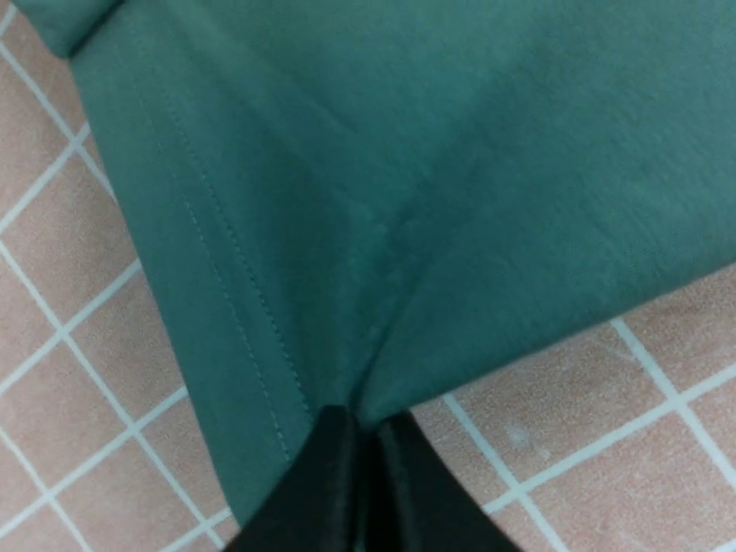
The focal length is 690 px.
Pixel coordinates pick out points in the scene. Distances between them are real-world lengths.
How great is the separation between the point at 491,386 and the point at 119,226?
0.120 metres

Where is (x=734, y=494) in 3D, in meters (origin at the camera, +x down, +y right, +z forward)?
(0.054, 0.091, 0.175)

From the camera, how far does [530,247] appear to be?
0.169 meters

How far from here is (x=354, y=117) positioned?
18.0 centimetres

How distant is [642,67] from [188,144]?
11.9 centimetres

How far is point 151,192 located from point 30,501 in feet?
0.410

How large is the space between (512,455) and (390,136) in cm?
9.2

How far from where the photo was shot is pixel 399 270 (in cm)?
17.8

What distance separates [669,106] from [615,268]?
3.8 centimetres

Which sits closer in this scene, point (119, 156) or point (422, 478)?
point (422, 478)

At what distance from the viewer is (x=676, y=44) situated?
0.157 meters

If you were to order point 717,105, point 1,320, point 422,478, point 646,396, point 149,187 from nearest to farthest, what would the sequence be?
1. point 422,478
2. point 717,105
3. point 646,396
4. point 149,187
5. point 1,320

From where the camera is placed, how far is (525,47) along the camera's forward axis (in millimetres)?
165

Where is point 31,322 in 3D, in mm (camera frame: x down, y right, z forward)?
(15, -111, 226)

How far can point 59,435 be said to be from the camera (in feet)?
0.761

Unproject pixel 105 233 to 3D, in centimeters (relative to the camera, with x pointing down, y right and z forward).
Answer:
(-1.3, -8.1, 21.1)

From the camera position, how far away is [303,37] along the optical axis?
0.181 m

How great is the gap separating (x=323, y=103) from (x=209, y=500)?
129mm

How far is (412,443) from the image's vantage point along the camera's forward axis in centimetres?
9.9

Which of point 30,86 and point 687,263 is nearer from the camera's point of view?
point 687,263

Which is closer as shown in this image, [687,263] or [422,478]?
[422,478]

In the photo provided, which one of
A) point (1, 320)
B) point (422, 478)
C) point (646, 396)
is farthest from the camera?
point (1, 320)

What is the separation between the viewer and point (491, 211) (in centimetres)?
17.1
